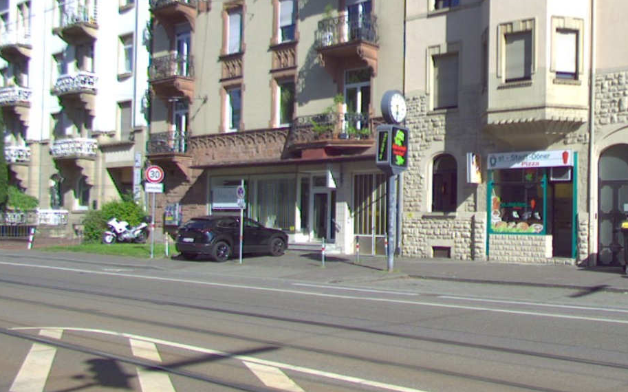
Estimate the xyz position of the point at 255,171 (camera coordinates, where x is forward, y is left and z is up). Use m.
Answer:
(30.51, 2.38, 1.04)

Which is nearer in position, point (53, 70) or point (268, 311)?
point (268, 311)

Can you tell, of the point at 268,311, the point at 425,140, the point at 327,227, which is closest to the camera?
the point at 268,311

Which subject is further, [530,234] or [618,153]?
[530,234]

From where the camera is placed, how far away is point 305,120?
28.5 meters

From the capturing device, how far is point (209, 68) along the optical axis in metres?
33.2

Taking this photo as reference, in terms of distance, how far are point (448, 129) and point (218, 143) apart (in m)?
12.8

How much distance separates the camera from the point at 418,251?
24.0 meters

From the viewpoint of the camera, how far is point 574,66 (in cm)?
1977

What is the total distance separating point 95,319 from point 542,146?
14.7 metres

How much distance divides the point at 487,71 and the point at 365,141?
243 inches

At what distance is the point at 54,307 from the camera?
1221 cm

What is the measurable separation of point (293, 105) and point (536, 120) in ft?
38.6

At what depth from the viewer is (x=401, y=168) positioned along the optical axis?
64.9ft

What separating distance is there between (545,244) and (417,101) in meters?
7.08

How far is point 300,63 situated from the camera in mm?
28758

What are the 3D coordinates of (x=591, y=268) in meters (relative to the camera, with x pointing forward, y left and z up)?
(18.87, -8.04, -2.05)

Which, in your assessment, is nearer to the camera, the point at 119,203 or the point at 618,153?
the point at 618,153

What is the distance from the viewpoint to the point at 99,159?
39.3m

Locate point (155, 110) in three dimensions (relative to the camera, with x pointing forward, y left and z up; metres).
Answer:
(36.29, 7.72, 4.16)

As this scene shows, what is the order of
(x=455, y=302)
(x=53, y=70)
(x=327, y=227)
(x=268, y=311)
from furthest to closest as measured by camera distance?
(x=53, y=70), (x=327, y=227), (x=455, y=302), (x=268, y=311)

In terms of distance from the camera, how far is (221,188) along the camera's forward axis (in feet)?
105

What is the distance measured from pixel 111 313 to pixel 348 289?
726 centimetres
